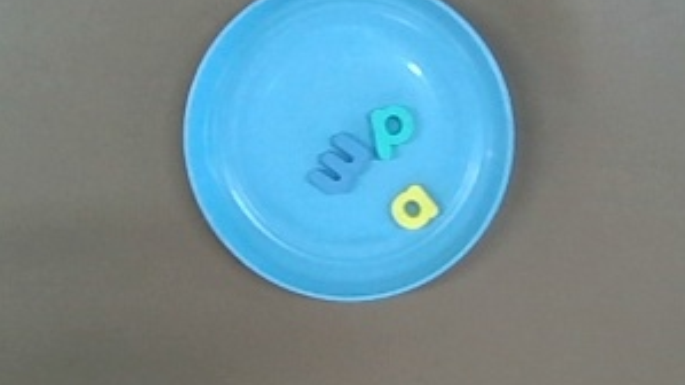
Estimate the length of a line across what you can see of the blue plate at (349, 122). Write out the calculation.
Physical span ~ 19.8 cm
Opposite edges: (184, 137), (512, 137)
Apparent span = 512 - 184 = 328 px
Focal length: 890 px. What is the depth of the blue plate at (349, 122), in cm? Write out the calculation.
Depth = focal length * physical span / apparent span = 890 * 19.8 / 328 = 53.7 cm
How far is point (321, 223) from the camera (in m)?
0.558
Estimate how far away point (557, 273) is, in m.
0.563
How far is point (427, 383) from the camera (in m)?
0.574
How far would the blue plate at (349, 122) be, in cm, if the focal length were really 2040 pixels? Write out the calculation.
Depth = focal length * physical span / apparent span = 2040 * 19.8 / 328 = 123.1 cm
